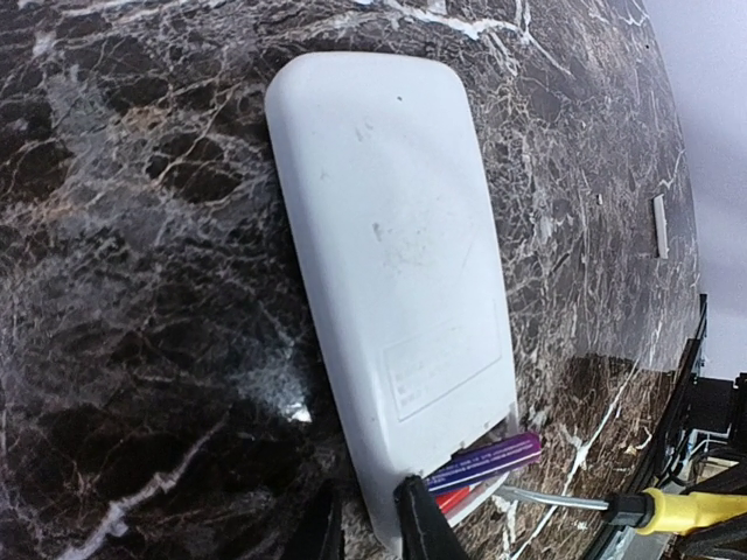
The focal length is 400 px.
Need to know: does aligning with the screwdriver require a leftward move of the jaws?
no
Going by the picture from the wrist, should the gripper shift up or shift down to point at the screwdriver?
down
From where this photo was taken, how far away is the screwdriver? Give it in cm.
10.5 centimetres
